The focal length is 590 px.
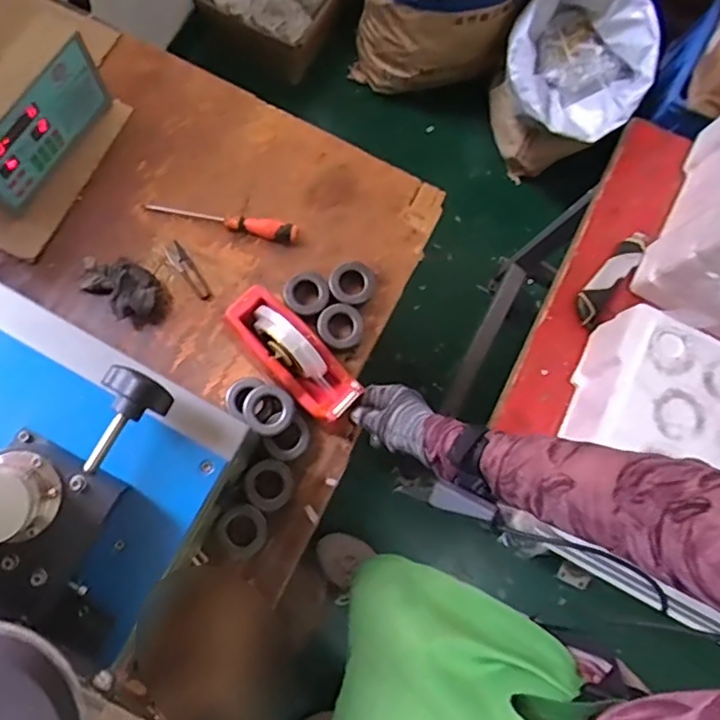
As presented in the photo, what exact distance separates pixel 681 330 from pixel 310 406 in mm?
439

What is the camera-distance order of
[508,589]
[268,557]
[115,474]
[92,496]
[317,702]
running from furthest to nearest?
[508,589]
[317,702]
[268,557]
[115,474]
[92,496]

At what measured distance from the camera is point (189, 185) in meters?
0.84

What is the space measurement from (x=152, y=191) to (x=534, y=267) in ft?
2.90

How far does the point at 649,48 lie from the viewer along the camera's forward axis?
4.333 feet

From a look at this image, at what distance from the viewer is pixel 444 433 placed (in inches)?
24.43

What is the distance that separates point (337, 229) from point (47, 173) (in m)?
0.42

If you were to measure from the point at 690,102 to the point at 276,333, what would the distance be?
105.9cm

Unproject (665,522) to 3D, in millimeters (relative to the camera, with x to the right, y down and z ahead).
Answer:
(190, 101, 408)

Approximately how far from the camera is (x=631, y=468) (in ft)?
1.55

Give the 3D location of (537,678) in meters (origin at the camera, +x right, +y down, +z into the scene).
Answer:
(0.135, 0.247, 0.503)

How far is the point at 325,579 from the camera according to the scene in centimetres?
132.5

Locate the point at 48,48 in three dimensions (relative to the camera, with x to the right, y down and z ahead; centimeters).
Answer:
(-38.9, -38.9, 67.1)

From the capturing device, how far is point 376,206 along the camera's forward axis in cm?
86.2

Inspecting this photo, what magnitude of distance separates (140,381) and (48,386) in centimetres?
12.4

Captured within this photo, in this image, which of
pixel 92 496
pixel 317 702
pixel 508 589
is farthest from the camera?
pixel 508 589

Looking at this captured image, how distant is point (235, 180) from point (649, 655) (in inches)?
50.91

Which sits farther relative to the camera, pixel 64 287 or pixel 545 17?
pixel 545 17

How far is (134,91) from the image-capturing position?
81.0cm

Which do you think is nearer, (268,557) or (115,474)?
(115,474)

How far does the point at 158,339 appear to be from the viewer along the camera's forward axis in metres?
0.77

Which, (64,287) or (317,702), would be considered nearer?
(64,287)

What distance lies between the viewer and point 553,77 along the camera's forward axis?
1378mm
